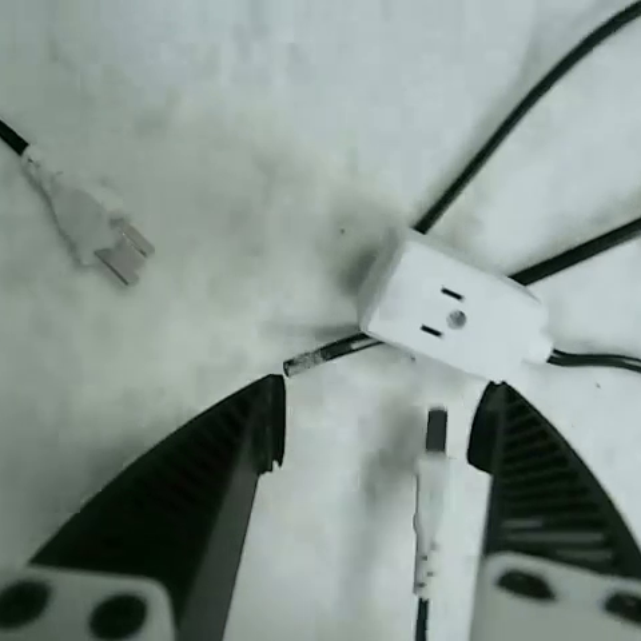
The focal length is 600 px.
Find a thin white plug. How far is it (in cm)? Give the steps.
Position in the image: (96, 230)
Edge pixels: (28, 147), (136, 279)
Apparent span = sqrt((136 - 28)^2 + (279 - 147)^2) = 171 px
True span: about 5.3 cm
Distance = focal length * true span / apparent span = 600 * 5.3 / 171 = 18.6 cm
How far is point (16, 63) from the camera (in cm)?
19.7
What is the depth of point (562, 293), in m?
0.19
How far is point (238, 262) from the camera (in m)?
0.20
